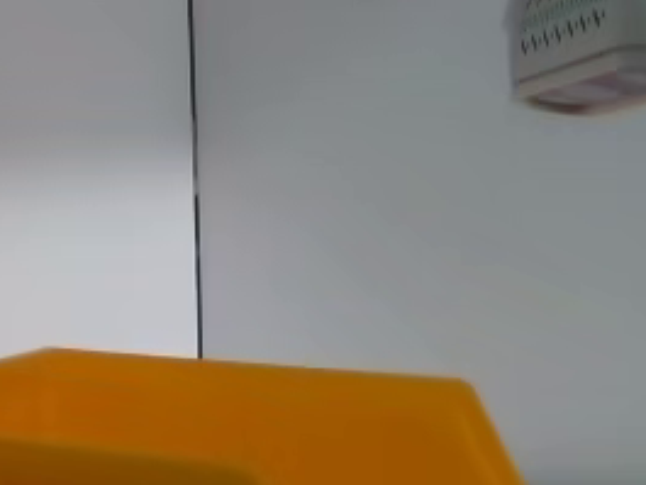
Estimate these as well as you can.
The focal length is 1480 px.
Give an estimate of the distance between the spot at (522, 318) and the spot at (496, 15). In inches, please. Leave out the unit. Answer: 6.4
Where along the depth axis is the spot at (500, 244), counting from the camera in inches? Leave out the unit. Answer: 31.8
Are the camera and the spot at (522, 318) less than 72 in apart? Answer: yes
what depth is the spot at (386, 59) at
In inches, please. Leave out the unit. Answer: 32.3
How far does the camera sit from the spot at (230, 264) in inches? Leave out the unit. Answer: 33.7
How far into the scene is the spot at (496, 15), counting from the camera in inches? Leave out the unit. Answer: 31.5
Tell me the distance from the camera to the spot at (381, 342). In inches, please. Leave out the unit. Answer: 32.8
